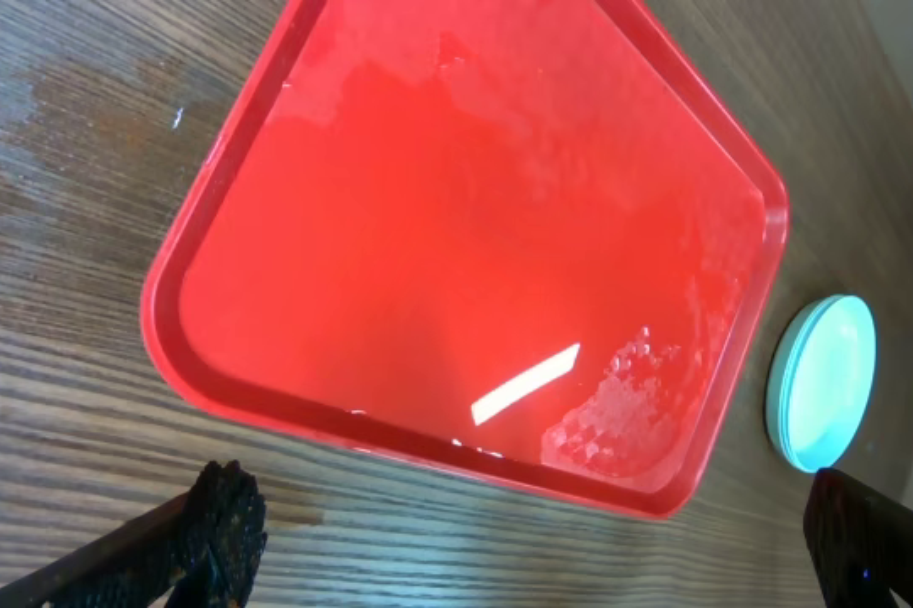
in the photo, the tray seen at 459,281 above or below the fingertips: Above.
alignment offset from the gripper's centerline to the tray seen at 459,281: 4.0 cm left / 4.8 cm down.
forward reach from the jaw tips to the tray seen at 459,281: 20.5 cm.
